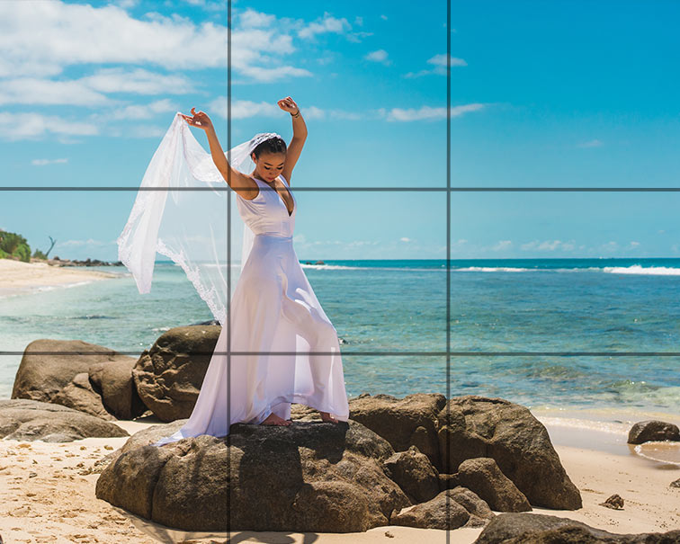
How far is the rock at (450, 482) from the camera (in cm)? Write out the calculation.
Opposite edges: (439, 482), (458, 478)
Physical span: about 11.2 cm
Span in the image = sqrt((458 - 439)^2 + (482 - 478)^2) = 19 px
Focal length: about 720 px
Depth = focal length * physical span / span in the image = 720 * 11.2 / 19 = 424.4 cm
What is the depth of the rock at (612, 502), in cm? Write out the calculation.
Opposite edges: (599, 504), (624, 504)
Physical span: about 16.1 cm
Span in the image = 624 - 599 = 25 px
Depth = focal length * physical span / span in the image = 720 * 16.1 / 25 = 463.7 cm
